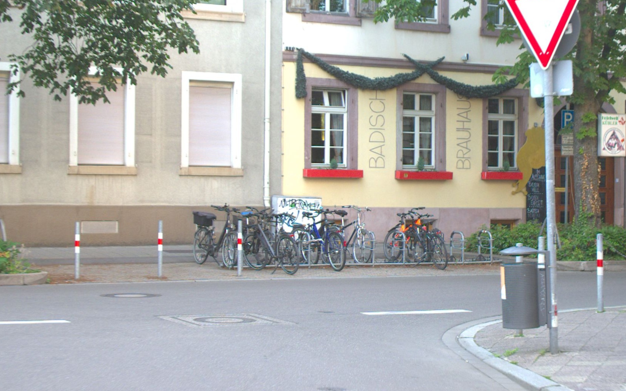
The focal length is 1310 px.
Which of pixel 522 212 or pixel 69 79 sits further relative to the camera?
pixel 522 212

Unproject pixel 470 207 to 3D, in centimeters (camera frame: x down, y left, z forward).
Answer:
(31, -386, 3211)

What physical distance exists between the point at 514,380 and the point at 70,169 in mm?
18023

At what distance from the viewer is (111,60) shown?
28070 mm

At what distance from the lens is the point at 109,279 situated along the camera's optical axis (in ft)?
71.7

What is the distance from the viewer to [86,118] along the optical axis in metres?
27.7

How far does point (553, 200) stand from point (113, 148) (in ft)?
37.6

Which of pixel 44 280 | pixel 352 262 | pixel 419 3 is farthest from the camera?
pixel 419 3

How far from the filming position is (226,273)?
23.2 m

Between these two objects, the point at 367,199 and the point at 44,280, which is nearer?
the point at 44,280

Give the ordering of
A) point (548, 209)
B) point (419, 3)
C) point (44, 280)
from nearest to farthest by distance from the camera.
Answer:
point (44, 280)
point (419, 3)
point (548, 209)

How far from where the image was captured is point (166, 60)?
75.9 feet

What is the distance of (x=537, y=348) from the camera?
12.7 meters

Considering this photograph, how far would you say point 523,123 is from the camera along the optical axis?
110 feet

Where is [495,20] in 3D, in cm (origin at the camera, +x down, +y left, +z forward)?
(-378, -396, 2843)

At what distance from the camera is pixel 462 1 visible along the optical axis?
32.0m

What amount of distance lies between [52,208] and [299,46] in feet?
22.4

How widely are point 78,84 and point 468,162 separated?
990cm

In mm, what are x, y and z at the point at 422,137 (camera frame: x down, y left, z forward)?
(-1688, -3200, 38365)

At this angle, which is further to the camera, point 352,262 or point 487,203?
point 487,203

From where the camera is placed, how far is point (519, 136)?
108 feet

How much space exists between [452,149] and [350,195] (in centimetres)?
305

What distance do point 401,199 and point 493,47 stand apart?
14.9ft
